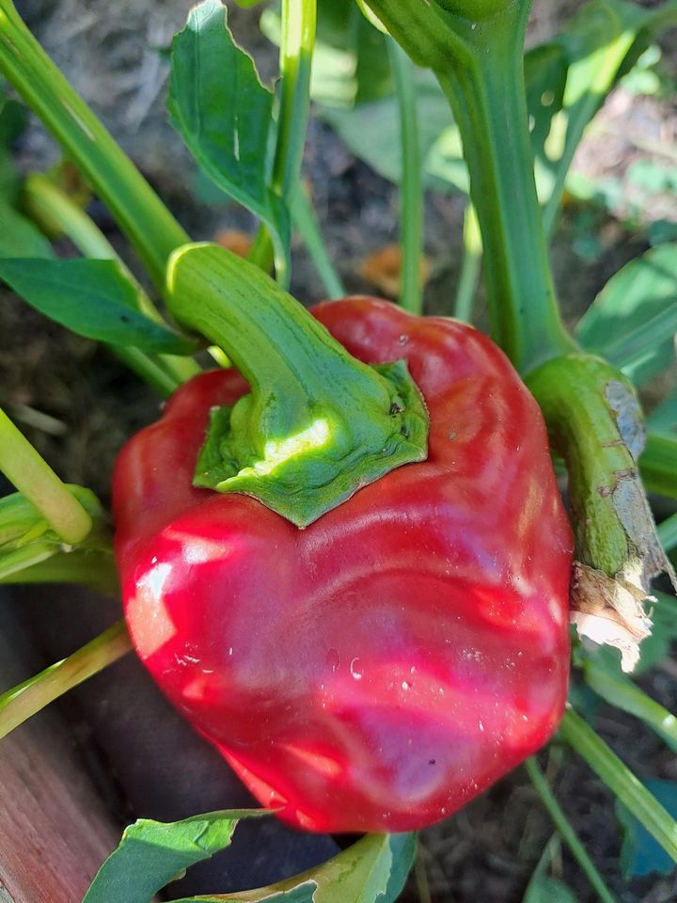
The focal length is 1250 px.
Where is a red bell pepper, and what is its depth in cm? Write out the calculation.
Pixel: (362, 594)
Edges: (268, 805), (475, 331)
Apparent size = sqrt((475 - 268)**2 + (805 - 331)**2) = 517 px
Real size ~ 8.6 cm
Depth = focal length * real size / apparent size = 1250 * 8.6 / 517 = 20.8 cm
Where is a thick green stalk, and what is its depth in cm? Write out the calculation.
Pixel: (291, 394)
Edges: (179, 250), (365, 484)
Apparent size = sqrt((365 - 179)**2 + (484 - 250)**2) = 299 px
Real size ~ 5.2 cm
Depth = focal length * real size / apparent size = 1250 * 5.2 / 299 = 21.7 cm
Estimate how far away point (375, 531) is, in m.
0.20
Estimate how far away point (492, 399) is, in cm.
21.6
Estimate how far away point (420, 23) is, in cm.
22.1
